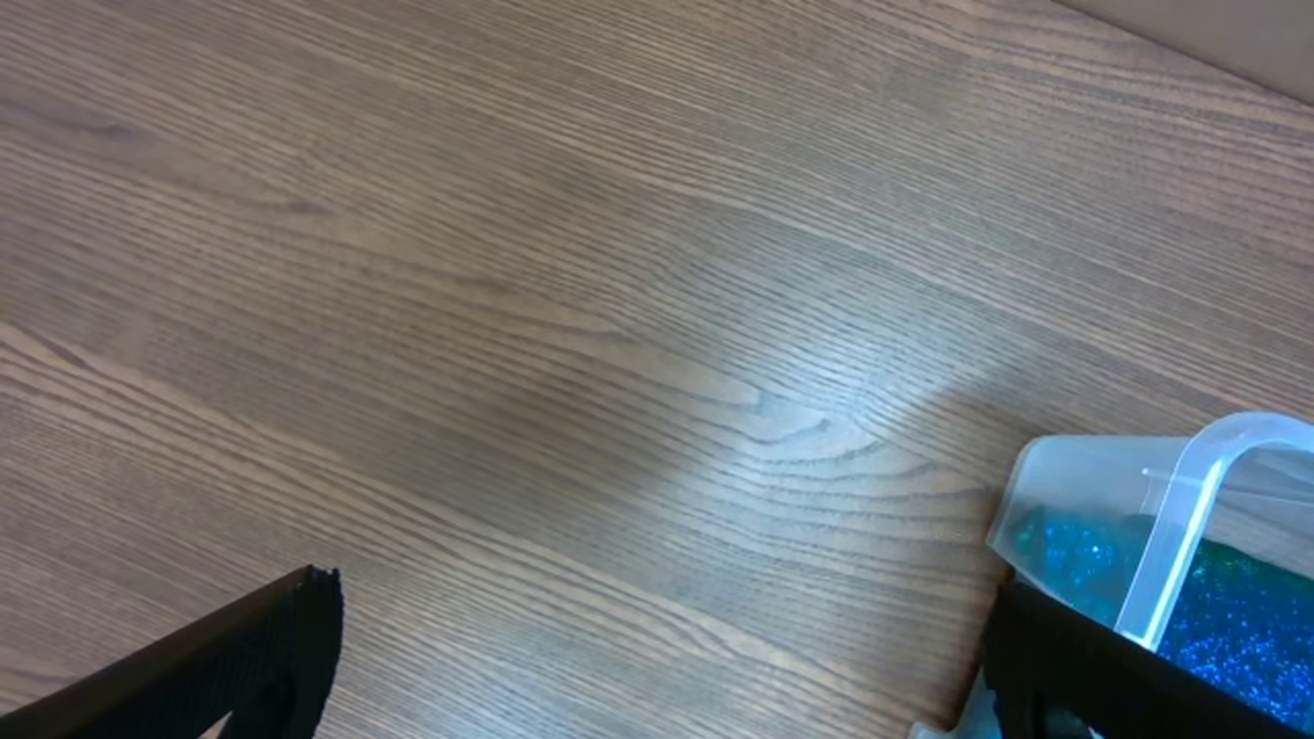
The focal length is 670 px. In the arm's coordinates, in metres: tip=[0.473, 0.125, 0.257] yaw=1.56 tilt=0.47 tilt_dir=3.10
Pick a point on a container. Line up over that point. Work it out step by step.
Container: at (1216, 485)
Going straight down, the gripper lands at: (649, 443)
Offset right in the image ≈ 0.191 m
Offset up in the image ≈ 0.000 m
Image right, in the arm's axes = (cos(yaw), sin(yaw)) = (cos(1.56), sin(1.56)) = (0.011, 1.000)
Image up, in the arm's axes = (-sin(yaw), cos(yaw)) = (-1.000, 0.011)
Move = offset right · image right + offset up · image up = 0.191 · (0.011, 1.000) + 0.000 · (-1.000, 0.011) = (0.002, 0.191) m
New position = tip + move = (0.473, 0.125) + (0.002, 0.191) = (0.475, 0.316) m
Distance to move = √(0.002² + 0.191²) = 0.191 m
Lined up before the move (within 0.02 m)? 0.191 ≥ 0.02, so no
